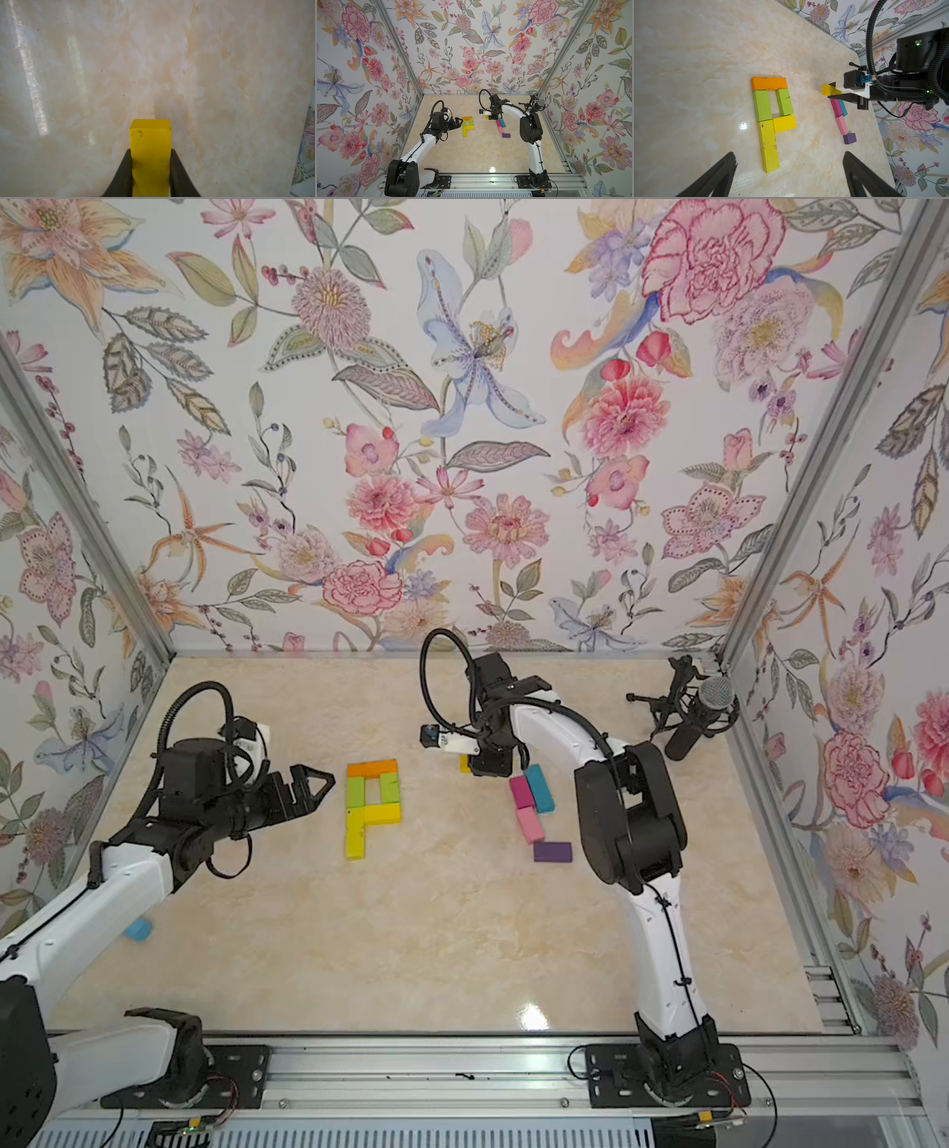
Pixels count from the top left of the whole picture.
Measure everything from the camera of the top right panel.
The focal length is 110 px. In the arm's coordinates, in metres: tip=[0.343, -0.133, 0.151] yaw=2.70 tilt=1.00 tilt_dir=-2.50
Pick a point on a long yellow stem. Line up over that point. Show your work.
Long yellow stem: pixel (769, 146)
Spot straight below the gripper: (745, 149)
Error right in the picture ≈ 0.041 m
Error up in the picture ≈ 0.005 m
Picture right, in the arm's axes = (cos(yaw), sin(yaw)) = (cos(2.70), sin(2.70)) = (-0.904, 0.427)
Picture up, in the arm's axes = (-sin(yaw), cos(yaw)) = (-0.427, -0.904)
Move = error right × picture right + error up × picture up = 0.041 × (-0.904, 0.427) + 0.005 × (-0.427, -0.904) = (-0.039, 0.013) m
Goal = tip + move = (0.343, -0.133) + (-0.039, 0.013) = (0.304, -0.120) m
Distance to move = √((-0.039)² + 0.013²) = 0.041 m
Lined up to begin with (within 0.02 m)? 0.041 ≥ 0.02, so no
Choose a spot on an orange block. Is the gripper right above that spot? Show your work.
Orange block: pixel (769, 83)
Spot straight below the gripper: (745, 149)
Error right in the picture ≈ 0.031 m
Error up in the picture ≈ 0.128 m
Picture right, in the arm's axes = (cos(yaw), sin(yaw)) = (cos(2.70), sin(2.70)) = (-0.904, 0.427)
Picture up, in the arm's axes = (-sin(yaw), cos(yaw)) = (-0.427, -0.904)
Move = error right × picture right + error up × picture up = 0.031 × (-0.904, 0.427) + 0.128 × (-0.427, -0.904) = (-0.083, -0.102) m
Goal = tip + move = (0.343, -0.133) + (-0.083, -0.102) = (0.260, -0.235) m
Distance to move = √((-0.083)² + (-0.102)²) = 0.132 m
Lined up (within 0.02 m)? 0.132 ≥ 0.02, so no
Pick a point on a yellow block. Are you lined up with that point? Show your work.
Yellow block: pixel (828, 89)
Spot straight below the gripper: (745, 149)
Error right in the picture ≈ 0.183 m
Error up in the picture ≈ 0.136 m
Picture right, in the arm's axes = (cos(yaw), sin(yaw)) = (cos(2.70), sin(2.70)) = (-0.904, 0.427)
Picture up, in the arm's axes = (-sin(yaw), cos(yaw)) = (-0.427, -0.904)
Move = error right × picture right + error up × picture up = 0.183 × (-0.904, 0.427) + 0.136 × (-0.427, -0.904) = (-0.224, -0.045) m
Goal = tip + move = (0.343, -0.133) + (-0.224, -0.045) = (0.119, -0.178) m
Distance to move = √((-0.224)² + (-0.045)²) = 0.228 m
Lined up (within 0.02 m)? 0.228 ≥ 0.02, so no
